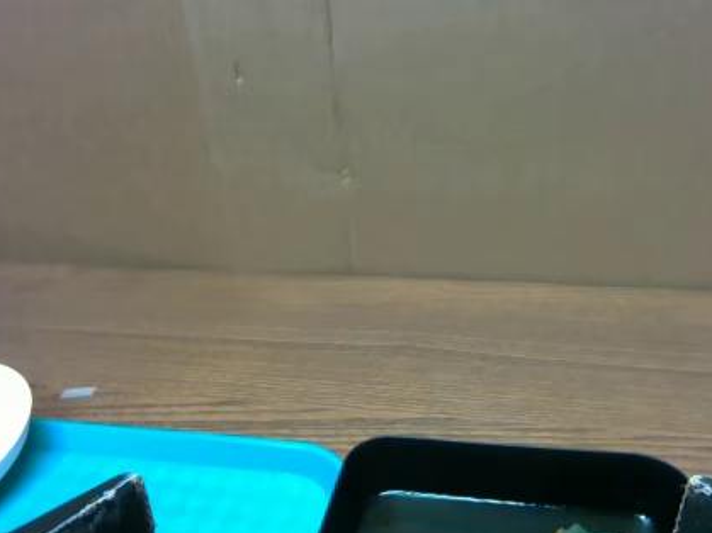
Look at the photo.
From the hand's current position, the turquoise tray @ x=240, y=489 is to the left.
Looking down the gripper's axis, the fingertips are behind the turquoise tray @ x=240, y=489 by 196 mm.
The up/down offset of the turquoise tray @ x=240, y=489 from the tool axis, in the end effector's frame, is 182 mm down.
